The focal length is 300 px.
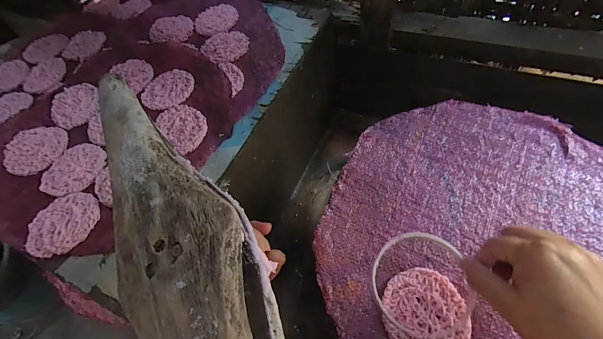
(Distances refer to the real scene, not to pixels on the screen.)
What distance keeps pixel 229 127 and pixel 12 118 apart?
1.112ft

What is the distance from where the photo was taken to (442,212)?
1.089 feet

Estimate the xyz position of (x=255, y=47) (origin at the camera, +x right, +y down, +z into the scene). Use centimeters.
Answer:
(-7.5, -19.7, 47.9)

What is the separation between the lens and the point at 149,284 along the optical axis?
14.0 centimetres

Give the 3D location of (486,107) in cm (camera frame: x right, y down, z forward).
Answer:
(23.8, -8.0, 38.1)

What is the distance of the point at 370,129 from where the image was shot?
390mm

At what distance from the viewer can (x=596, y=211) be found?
308 millimetres

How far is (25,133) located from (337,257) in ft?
1.542

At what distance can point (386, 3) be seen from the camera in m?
0.508

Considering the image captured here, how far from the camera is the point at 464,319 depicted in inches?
10.65

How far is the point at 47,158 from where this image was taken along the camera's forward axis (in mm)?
406

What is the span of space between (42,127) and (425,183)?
21.29 inches

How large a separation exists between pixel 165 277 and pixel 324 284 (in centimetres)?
19.7

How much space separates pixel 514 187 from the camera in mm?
334

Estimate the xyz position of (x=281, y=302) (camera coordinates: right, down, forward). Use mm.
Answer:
(-33, 222, 493)

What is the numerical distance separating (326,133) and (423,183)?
0.340 metres

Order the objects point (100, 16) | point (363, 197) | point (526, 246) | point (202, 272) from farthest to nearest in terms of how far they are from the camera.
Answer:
point (100, 16)
point (363, 197)
point (526, 246)
point (202, 272)

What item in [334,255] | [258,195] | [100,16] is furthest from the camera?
[100,16]

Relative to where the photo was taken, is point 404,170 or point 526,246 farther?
point 404,170

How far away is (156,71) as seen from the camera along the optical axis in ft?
1.529

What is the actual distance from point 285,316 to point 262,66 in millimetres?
402

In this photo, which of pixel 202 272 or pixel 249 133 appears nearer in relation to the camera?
pixel 202 272

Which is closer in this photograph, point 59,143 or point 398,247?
point 398,247
